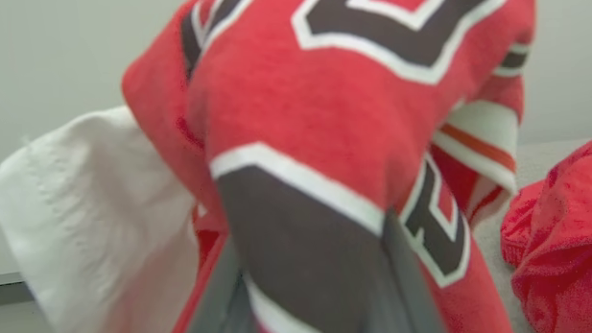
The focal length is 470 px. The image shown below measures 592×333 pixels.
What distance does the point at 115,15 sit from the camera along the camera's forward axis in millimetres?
639

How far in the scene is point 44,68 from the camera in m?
0.666

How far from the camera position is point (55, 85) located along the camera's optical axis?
2.228 ft

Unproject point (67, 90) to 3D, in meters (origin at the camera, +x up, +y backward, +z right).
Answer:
(0.110, -0.686, -0.331)

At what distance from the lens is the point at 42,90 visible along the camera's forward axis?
0.682 metres

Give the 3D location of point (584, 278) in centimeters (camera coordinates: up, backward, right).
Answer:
(-5.6, -23.2, 14.3)

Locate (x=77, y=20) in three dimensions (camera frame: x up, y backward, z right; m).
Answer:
(0.200, -0.637, -0.302)

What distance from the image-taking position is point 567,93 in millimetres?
761

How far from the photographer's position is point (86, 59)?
2.182 ft

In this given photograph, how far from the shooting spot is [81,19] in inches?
25.06

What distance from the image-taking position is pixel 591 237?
21.9 cm

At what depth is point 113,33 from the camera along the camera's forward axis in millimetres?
651

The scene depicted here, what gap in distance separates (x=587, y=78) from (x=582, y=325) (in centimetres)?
66.5
